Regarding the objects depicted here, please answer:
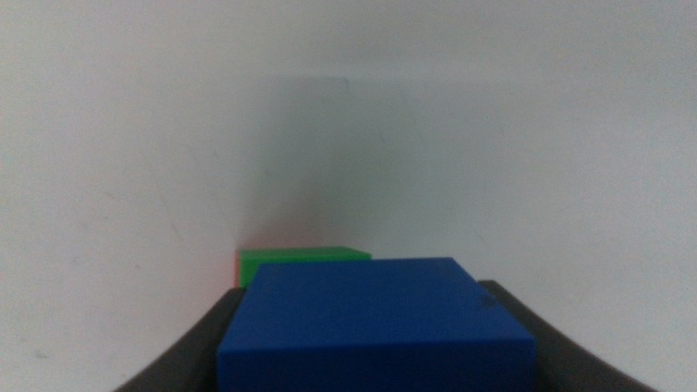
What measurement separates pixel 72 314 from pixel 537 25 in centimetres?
33.4

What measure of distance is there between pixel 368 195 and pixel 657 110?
225mm

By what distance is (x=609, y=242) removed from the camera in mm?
339

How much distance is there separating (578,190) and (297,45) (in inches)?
8.23

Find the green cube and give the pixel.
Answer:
(303, 256)

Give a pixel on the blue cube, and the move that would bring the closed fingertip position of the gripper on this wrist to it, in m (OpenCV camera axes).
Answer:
(376,323), offset (0.002, -0.004, -0.016)

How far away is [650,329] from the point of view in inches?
13.50

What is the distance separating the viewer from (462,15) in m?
0.324

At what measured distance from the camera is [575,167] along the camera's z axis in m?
0.336

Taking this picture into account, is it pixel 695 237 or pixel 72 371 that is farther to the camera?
pixel 695 237

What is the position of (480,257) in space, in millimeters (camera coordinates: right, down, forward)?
(85, 39, 316)

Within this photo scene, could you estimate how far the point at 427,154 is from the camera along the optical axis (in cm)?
31.2

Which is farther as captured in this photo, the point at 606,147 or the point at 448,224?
the point at 606,147

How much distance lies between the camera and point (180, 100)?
0.276 metres

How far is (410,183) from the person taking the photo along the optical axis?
1.010 feet

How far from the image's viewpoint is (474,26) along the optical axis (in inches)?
12.81

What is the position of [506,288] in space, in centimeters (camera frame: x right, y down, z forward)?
(10.3, 5.9, 32.0)

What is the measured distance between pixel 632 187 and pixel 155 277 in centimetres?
31.6

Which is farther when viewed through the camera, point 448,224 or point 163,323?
point 448,224
